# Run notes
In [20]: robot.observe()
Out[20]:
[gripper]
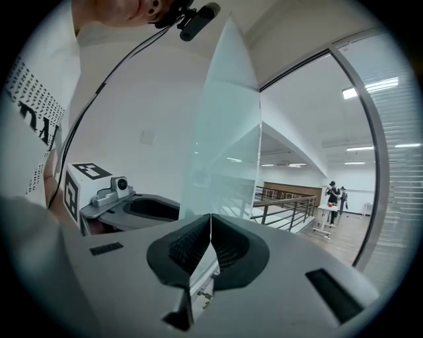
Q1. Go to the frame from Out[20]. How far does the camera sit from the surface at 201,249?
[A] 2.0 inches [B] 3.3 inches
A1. B

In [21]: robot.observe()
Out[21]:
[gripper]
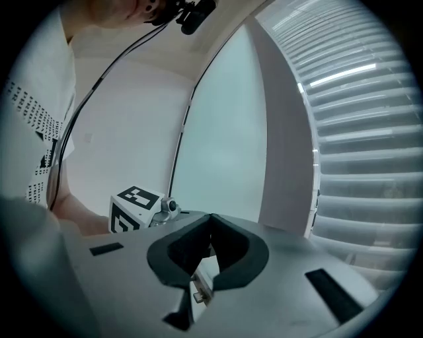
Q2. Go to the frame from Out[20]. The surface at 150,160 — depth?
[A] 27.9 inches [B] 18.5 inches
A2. B

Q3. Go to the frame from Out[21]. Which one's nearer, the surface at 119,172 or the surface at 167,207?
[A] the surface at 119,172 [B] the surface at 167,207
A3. B

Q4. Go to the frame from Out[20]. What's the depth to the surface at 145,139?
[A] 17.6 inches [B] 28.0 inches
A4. A

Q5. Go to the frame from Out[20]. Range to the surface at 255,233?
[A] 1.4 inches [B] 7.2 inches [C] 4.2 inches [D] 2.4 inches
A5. D

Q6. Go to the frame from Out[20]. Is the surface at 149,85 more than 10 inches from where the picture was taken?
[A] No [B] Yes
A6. B

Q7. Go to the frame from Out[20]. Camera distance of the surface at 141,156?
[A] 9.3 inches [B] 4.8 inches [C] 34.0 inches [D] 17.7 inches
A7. D

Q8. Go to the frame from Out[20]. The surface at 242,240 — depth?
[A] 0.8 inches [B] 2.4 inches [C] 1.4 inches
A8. B

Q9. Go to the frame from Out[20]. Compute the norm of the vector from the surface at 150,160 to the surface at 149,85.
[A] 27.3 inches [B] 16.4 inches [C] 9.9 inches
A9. B

